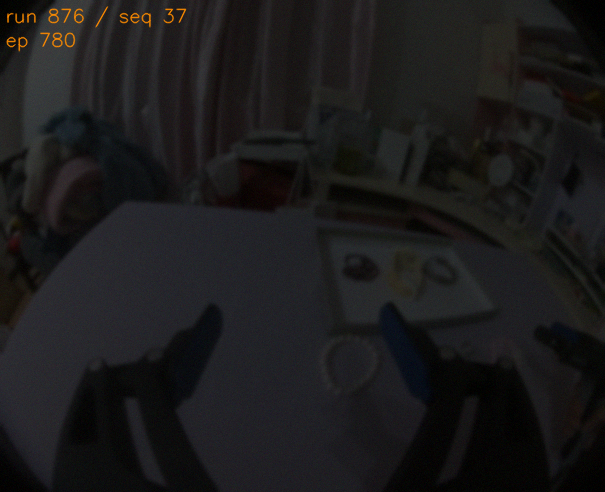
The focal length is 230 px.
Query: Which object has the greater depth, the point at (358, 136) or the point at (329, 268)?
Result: the point at (358, 136)
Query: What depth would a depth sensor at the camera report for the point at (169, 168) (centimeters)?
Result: 96.6 centimeters
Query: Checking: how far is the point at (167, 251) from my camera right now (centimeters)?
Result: 32.7 centimeters
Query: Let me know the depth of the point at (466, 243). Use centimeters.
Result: 47.5 centimeters
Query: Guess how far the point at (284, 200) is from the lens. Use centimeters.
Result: 72.2 centimeters
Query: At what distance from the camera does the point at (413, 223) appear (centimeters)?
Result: 83.1 centimeters
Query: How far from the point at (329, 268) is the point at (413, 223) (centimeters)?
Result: 64.2 centimeters
